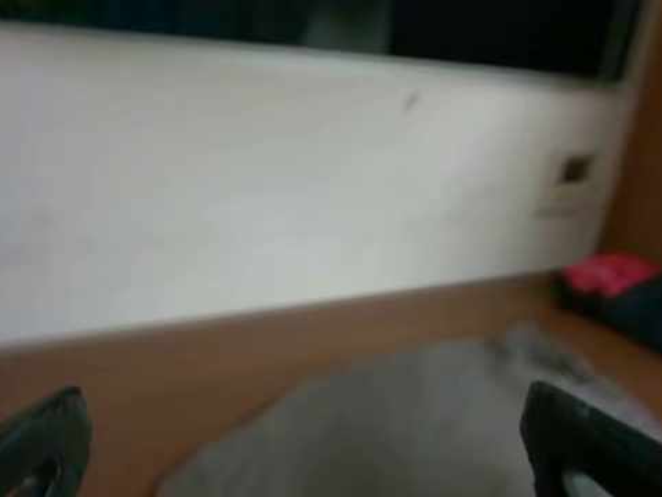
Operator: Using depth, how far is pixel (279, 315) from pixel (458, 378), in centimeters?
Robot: 27.8
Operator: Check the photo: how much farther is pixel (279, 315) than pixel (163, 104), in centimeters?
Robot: 14.1
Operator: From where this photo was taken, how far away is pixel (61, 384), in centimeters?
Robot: 49.4
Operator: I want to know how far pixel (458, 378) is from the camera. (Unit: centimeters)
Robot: 57.8
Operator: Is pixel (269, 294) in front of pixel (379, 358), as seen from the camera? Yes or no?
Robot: No
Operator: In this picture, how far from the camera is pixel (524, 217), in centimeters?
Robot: 91.4
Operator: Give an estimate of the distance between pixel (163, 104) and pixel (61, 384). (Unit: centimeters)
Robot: 35.7
